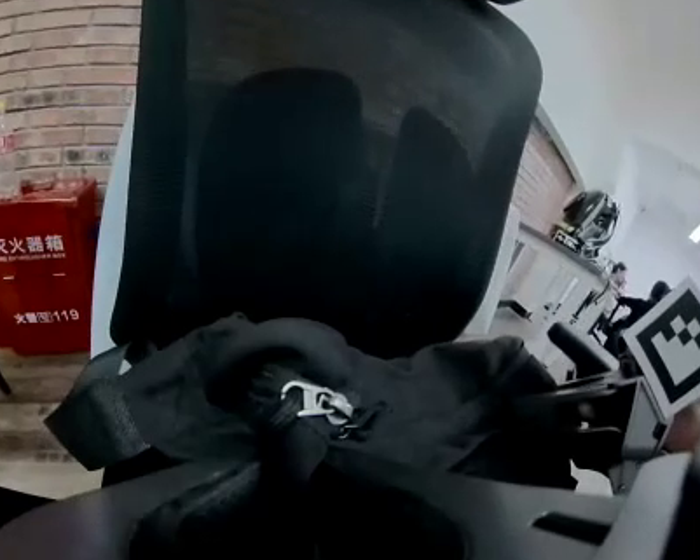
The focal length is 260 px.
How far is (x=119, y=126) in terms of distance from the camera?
520 mm

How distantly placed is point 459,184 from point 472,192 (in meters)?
0.02

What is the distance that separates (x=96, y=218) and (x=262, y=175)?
72.9 cm

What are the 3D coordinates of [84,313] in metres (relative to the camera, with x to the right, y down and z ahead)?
(-0.760, 0.070, 0.516)

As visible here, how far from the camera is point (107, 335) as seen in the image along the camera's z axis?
8.52 inches

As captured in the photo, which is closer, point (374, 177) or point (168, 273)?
point (168, 273)

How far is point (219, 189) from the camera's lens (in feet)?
0.67

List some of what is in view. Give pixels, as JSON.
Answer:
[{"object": "metal clip", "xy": [318, 402]}, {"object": "red fire-equipment box", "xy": [30, 269]}]

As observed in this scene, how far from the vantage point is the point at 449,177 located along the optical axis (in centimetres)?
30.2

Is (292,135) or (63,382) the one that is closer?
(292,135)

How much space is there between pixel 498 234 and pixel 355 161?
0.22 m

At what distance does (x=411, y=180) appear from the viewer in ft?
0.93

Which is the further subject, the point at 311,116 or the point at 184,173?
the point at 311,116

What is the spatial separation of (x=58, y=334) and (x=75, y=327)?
7.0 centimetres

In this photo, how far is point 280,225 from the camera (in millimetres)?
239

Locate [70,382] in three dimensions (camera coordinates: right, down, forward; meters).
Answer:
(-0.801, 0.281, 0.452)

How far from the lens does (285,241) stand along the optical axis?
24.6 centimetres

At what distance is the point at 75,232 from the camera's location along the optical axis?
0.43 m
